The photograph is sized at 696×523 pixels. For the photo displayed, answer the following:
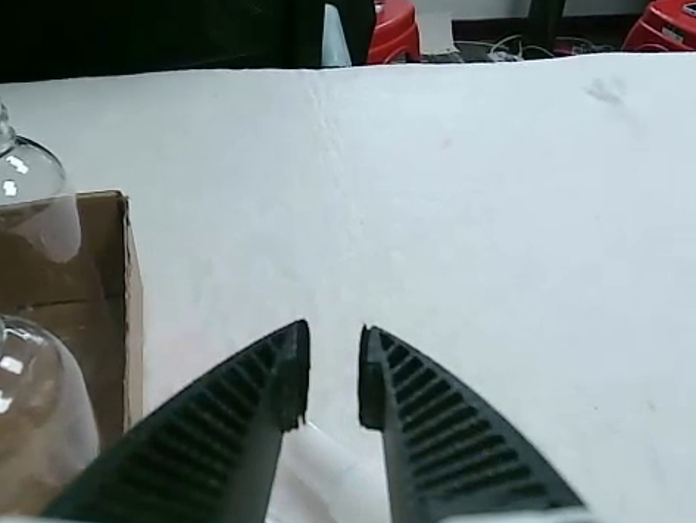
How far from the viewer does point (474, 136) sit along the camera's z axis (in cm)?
41.3

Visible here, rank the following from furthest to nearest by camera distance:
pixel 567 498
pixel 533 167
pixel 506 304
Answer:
pixel 533 167 > pixel 506 304 > pixel 567 498

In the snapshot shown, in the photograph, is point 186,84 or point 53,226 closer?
point 53,226

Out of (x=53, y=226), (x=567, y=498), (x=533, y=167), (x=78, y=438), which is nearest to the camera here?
(x=567, y=498)

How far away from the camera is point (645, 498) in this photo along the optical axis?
23.7cm

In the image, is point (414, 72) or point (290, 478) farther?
point (414, 72)

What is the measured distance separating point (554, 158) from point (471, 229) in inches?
3.61

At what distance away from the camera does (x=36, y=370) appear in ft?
0.493

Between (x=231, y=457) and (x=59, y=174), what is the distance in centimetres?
15.3

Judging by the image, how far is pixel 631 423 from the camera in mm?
260

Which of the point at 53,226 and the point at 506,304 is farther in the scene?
the point at 506,304

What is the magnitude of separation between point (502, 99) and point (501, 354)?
0.743 feet

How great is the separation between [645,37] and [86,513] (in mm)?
1689

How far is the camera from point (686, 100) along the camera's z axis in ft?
1.492

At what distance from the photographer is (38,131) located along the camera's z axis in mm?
400

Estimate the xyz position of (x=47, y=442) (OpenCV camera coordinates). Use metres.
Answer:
(-0.068, 0.041, 0.154)

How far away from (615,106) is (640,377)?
0.771 ft

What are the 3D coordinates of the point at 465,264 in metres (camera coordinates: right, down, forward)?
(0.058, 0.001, 0.326)

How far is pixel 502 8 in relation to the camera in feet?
7.262

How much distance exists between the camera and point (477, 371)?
0.277 metres

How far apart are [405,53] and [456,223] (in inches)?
49.66

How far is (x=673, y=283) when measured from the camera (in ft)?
1.050

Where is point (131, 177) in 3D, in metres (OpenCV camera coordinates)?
(-0.120, -0.047, 0.370)
